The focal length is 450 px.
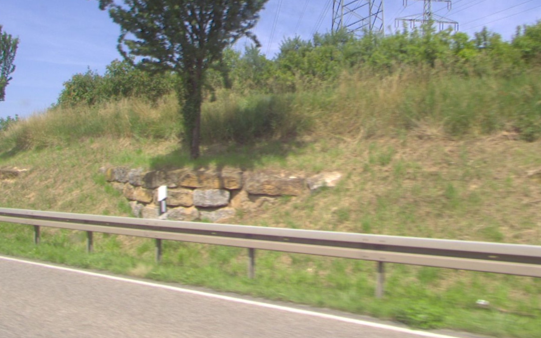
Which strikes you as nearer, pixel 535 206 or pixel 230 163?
pixel 535 206

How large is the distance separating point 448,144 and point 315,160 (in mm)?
2955

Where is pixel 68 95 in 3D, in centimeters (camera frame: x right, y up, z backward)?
(-936, 333, -2203)

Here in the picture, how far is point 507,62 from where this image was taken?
35.2 ft

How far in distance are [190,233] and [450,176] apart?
4.86m

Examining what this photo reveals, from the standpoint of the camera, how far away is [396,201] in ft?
27.4

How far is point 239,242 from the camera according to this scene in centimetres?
658

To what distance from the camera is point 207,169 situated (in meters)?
10.6

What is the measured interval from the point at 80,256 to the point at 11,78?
14735 mm

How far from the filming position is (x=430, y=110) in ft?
33.5

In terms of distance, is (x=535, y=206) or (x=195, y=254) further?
(x=195, y=254)

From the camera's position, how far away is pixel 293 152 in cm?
1119

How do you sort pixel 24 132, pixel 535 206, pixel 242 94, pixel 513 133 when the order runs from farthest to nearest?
pixel 24 132, pixel 242 94, pixel 513 133, pixel 535 206

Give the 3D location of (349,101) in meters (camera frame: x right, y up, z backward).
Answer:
(2.10, 1.69, -11.82)

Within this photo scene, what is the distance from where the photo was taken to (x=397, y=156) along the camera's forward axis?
9662mm

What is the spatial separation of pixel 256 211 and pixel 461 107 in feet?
16.7

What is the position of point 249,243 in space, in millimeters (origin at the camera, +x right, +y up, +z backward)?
(-280, -1014, -6470)

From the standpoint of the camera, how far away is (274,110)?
41.5 feet

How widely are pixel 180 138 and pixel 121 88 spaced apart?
17.2 feet

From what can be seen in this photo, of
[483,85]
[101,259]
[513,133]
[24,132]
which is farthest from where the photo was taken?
[24,132]

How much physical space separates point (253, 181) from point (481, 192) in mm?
4662

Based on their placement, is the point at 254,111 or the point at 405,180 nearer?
the point at 405,180

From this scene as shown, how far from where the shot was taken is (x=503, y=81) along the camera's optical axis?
993 centimetres
